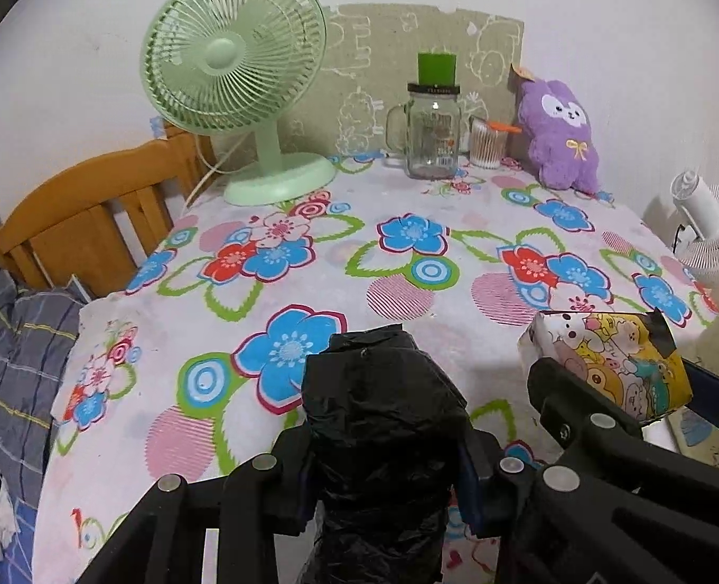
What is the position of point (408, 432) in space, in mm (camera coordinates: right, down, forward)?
(12, 34, 74)

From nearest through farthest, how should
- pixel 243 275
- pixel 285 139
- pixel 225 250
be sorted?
pixel 243 275, pixel 225 250, pixel 285 139

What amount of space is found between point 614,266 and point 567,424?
0.308 metres

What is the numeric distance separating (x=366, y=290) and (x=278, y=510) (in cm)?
21.3

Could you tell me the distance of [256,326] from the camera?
0.243 metres

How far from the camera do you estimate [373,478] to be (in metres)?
0.074

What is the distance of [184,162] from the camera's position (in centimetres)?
49.4

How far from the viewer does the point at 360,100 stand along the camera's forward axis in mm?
485

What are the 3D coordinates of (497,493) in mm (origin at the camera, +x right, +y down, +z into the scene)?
(31, 47, 60)

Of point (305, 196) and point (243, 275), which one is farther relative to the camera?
point (305, 196)

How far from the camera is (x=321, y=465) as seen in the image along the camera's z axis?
77mm

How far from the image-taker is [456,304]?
0.245 metres

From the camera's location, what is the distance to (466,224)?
1.102 feet

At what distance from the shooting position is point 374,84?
0.466 m

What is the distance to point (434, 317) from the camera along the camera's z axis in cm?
23.7

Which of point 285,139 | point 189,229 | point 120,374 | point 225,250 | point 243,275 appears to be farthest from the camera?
point 285,139

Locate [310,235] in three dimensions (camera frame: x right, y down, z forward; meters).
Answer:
(-0.051, -0.059, 0.337)

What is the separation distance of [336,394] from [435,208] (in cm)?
32.8

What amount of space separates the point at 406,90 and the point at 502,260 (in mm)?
371

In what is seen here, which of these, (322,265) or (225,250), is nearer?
(322,265)

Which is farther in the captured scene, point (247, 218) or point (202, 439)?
point (247, 218)

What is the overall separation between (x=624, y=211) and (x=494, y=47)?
1.150ft

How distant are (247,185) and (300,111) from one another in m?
0.186
